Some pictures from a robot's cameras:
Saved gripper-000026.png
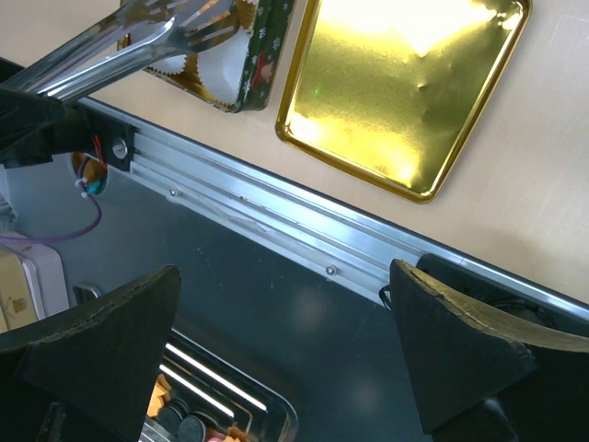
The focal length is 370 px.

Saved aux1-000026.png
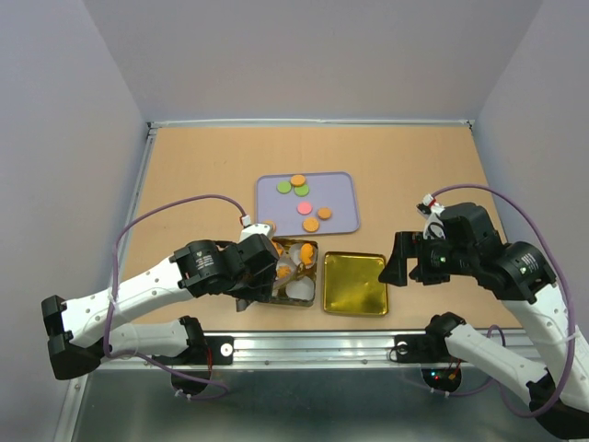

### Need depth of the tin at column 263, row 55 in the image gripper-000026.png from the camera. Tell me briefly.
Approximately 13.2 inches.

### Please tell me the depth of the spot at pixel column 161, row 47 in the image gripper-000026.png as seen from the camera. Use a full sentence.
The camera is 13.0 inches from the spot at pixel column 161, row 47 in the image gripper-000026.png.

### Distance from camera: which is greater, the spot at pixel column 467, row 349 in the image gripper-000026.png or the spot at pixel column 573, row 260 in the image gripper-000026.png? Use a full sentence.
The spot at pixel column 573, row 260 in the image gripper-000026.png is farther.

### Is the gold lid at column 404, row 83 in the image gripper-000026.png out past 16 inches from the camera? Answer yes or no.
no

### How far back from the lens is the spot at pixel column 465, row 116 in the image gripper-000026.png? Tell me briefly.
11.8 inches.

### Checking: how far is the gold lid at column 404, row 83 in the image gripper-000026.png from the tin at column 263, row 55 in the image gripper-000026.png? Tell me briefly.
~5.2 inches

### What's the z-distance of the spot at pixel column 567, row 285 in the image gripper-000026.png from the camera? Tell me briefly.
Looks like 11.9 inches.

